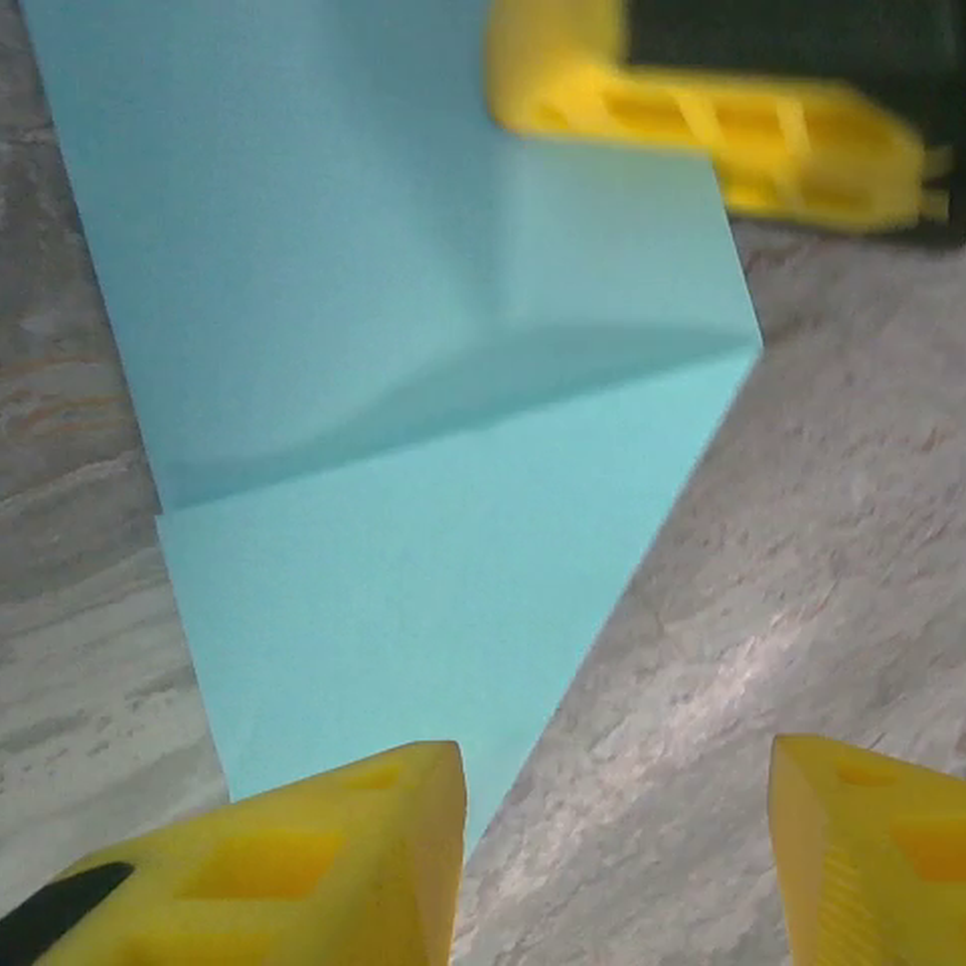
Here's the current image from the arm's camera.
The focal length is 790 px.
The TCP, moving up or down in the tool frame to center on the light blue paper plane at x=437, y=353, needs to go 3.8 centimetres up.
The photo places the light blue paper plane at x=437, y=353 at a depth of 12.1 centimetres.
